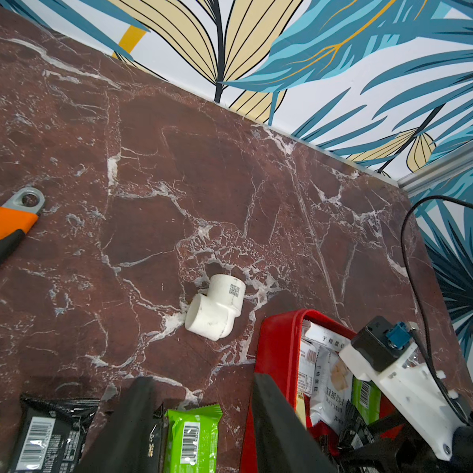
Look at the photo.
Query: How wide is the white pipe elbow located at (214, 311), for grasping purposes? I need it in cm.
Result: That'd be about 4.7 cm.
Query: Please report the distance between the lens and the green packet located at (192, 426). I need it in cm.
Result: The camera is 22.1 cm from the green packet located at (192, 426).
